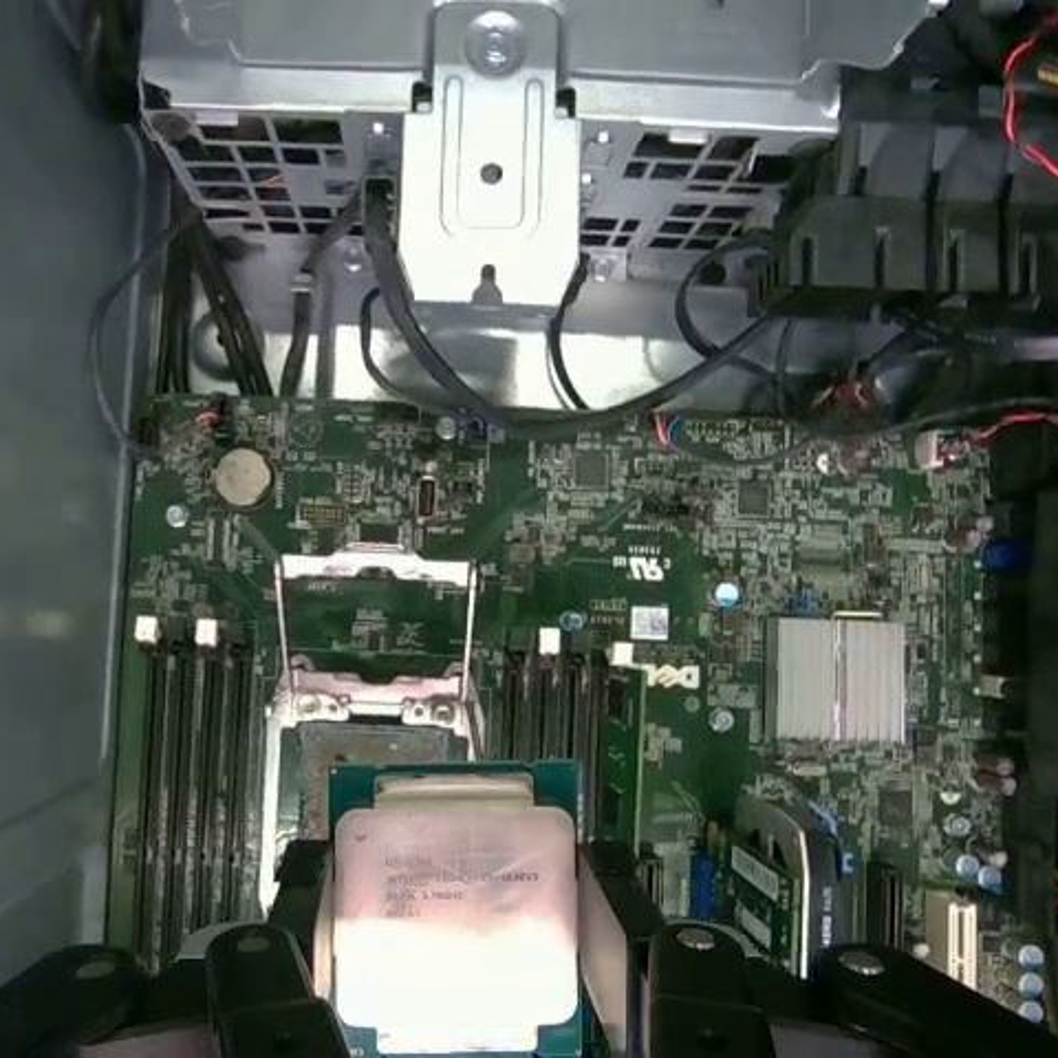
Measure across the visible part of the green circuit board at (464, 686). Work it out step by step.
True span ≈ 30.1 cm
Edges: (122, 677), (979, 702)
Span in the image = √((979 − 122)² + (702 − 677)²) = 857 px
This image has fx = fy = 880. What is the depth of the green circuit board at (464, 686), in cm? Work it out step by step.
Distance from the camera = focal length × true span / span in the image = 880 × 30.1 / 857 = 30.9 cm
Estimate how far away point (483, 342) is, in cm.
32.9
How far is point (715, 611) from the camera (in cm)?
30.7
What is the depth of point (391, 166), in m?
0.264
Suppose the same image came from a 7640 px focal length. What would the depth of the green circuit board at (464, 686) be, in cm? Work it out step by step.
Distance from the camera = focal length × true span / span in the image = 7640 × 30.1 / 857 = 268.3 cm
